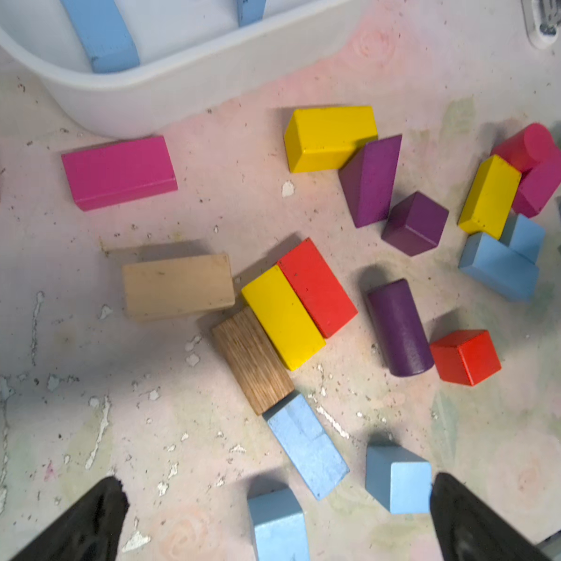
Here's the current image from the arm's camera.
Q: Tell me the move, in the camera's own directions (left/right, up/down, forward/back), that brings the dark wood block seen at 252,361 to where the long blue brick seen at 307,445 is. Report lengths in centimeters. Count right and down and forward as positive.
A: 3.4, 5.0, 0.5
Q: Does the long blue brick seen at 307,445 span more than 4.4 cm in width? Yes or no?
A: No.
